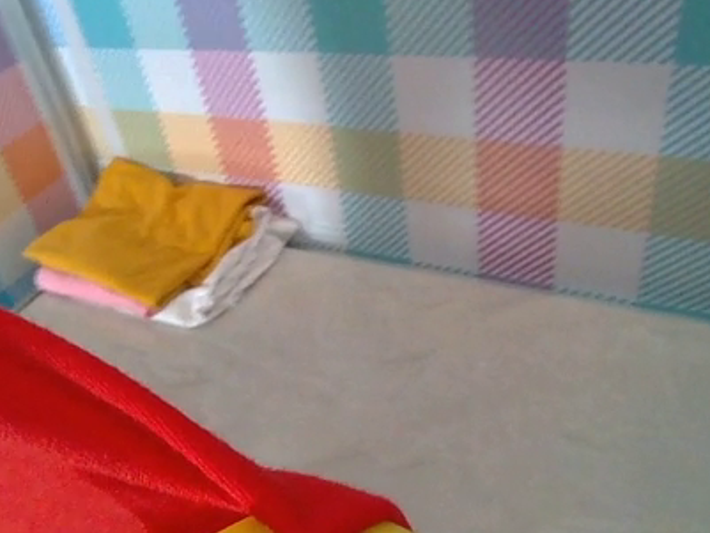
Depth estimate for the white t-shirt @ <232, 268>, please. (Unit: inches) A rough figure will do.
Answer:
About 33 inches.
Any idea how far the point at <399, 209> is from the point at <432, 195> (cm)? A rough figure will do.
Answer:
approx 5 centimetres
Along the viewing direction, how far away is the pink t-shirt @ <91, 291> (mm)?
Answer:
It's 849 millimetres away.
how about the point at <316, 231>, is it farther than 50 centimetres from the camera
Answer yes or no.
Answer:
Yes.
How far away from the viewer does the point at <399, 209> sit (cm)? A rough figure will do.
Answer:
The depth is 84 centimetres.
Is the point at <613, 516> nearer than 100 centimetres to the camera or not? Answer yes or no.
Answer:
Yes.
